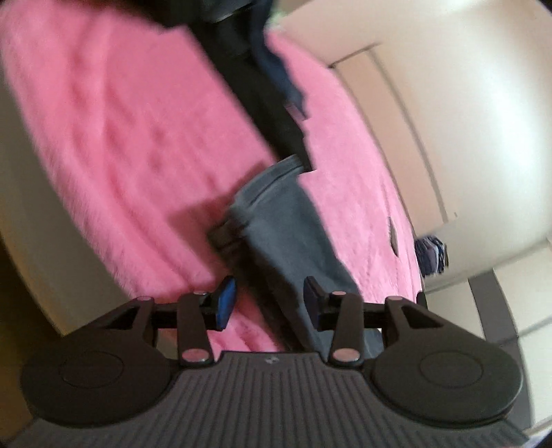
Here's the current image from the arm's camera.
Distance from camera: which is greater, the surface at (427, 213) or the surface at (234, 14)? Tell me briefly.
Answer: The surface at (427, 213), by depth.
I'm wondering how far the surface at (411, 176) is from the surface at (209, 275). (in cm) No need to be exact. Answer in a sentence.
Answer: They're about 195 centimeters apart.
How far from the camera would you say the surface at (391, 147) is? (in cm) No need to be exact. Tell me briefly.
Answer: About 168 centimeters from the camera.
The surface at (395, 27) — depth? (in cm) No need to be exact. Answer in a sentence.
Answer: It's about 105 centimeters away.
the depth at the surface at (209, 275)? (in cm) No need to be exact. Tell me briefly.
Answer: Maybe 14 centimeters.
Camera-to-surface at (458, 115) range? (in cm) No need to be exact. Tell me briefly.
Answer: Maybe 140 centimeters.
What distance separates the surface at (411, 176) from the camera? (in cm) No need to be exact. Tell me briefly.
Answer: Roughly 173 centimeters.
